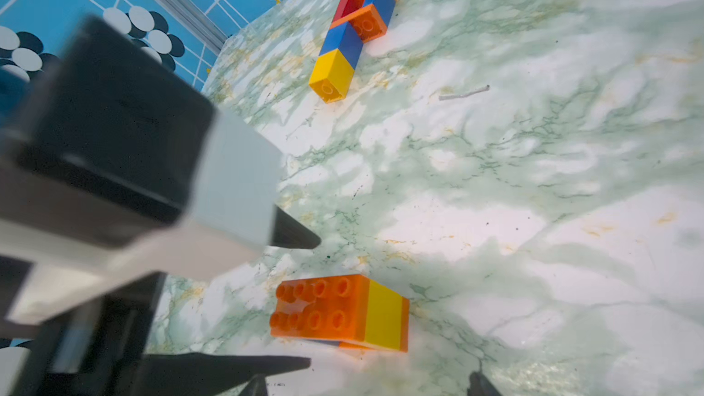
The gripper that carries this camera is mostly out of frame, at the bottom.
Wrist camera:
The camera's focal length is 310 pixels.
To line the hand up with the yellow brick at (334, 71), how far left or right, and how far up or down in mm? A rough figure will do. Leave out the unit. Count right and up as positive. (-34, +72)
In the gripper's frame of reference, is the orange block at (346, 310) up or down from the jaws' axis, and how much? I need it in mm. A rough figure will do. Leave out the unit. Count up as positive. -23
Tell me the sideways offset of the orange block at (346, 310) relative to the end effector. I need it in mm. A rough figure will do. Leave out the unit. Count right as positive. -12
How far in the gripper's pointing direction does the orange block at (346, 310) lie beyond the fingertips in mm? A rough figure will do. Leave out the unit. 61
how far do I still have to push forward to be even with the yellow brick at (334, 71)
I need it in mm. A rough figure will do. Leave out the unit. 304
